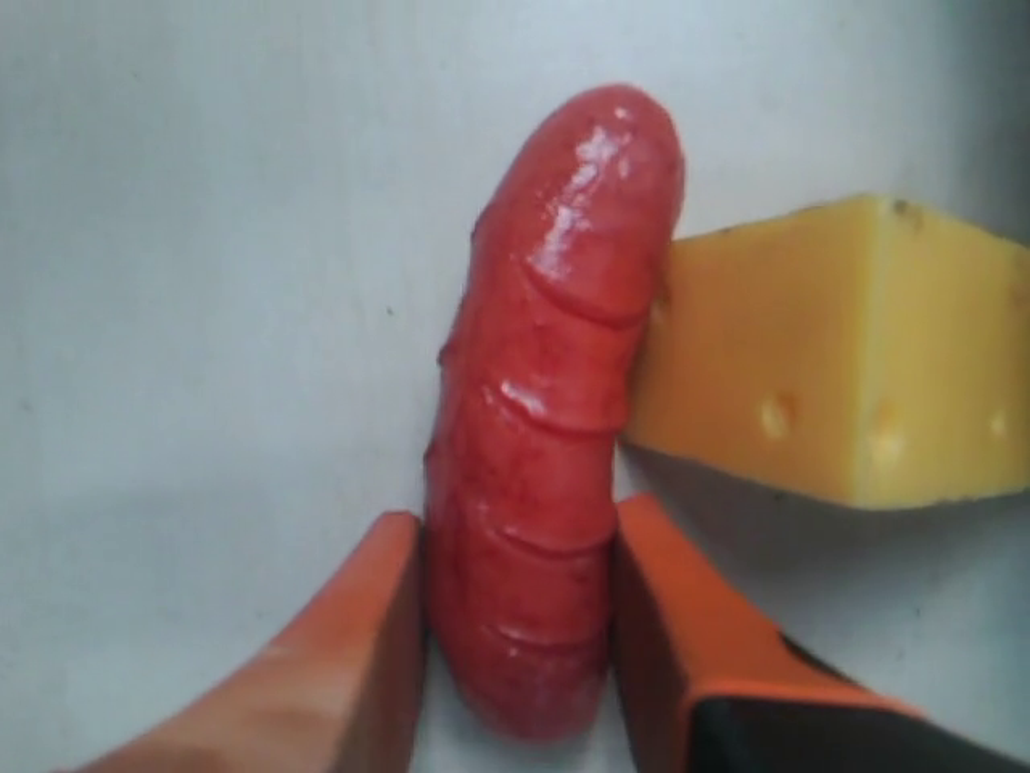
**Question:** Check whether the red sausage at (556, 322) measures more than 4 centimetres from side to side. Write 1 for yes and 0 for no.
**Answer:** 0

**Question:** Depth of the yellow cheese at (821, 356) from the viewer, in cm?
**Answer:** 9.1 centimetres

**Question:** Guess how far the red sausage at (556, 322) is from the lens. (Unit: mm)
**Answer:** 103 millimetres

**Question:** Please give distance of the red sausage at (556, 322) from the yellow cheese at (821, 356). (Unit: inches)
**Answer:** 1.3 inches

